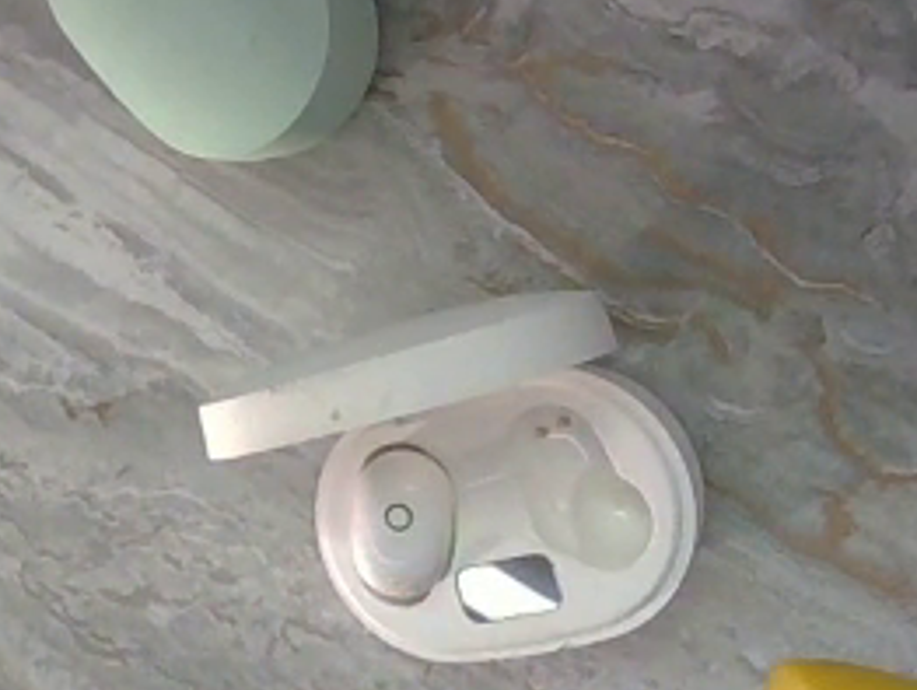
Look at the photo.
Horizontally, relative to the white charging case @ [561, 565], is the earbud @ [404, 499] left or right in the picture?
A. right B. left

B

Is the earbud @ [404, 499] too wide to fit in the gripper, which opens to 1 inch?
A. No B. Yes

A

